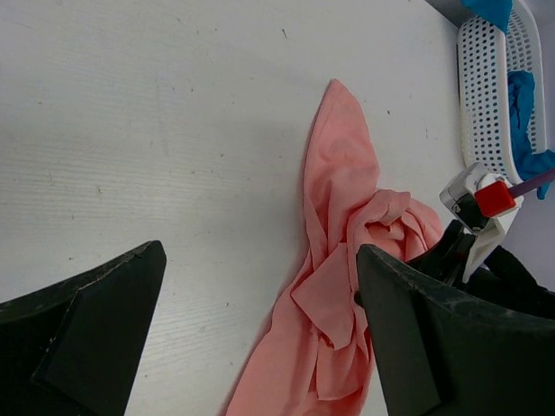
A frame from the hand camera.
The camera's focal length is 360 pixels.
**Work out whether point (316,228) or point (521,395) is the more distant one.**
point (316,228)

**Give me the range from the camera to point (198,247). Round it.**
~12 in

**please estimate depth for point (49,201)
Round it.**
~9 in

**is point (86,285) behind point (495,272) depth-wise
Return a boolean.**
false

